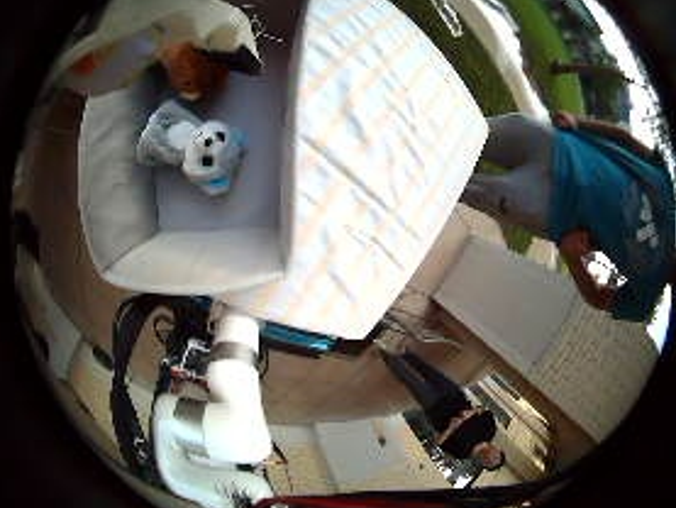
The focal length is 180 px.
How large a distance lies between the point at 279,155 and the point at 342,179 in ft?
0.366

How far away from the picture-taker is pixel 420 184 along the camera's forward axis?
34.5cm

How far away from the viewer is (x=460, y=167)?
36.0 centimetres

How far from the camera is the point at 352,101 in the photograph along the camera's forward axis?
23.7 centimetres

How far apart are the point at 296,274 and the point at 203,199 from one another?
202 millimetres

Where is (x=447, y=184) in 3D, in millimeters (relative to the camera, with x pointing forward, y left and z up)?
(368, -261, 155)

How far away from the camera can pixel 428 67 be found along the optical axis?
0.232 m

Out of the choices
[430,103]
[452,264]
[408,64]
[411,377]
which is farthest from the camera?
[452,264]

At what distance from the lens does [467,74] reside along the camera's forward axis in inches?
34.21

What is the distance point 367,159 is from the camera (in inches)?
11.38

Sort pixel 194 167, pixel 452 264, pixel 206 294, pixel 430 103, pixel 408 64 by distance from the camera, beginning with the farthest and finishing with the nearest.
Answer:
pixel 452 264 → pixel 430 103 → pixel 408 64 → pixel 194 167 → pixel 206 294

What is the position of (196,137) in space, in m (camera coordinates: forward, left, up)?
(0.152, 0.169, 0.126)

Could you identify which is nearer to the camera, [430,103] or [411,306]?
[430,103]

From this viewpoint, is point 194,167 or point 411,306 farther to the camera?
point 411,306

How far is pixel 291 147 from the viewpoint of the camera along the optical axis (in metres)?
0.125

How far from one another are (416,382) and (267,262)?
181.9 centimetres

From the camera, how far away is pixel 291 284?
0.345m

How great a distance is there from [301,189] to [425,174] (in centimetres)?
26.2

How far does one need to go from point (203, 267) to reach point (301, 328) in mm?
283

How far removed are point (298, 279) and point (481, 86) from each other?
7.256 ft

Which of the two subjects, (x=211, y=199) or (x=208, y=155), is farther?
(x=211, y=199)

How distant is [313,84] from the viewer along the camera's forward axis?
0.209 meters

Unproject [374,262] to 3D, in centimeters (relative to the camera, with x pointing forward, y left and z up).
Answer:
(38.4, -7.6, -1.9)
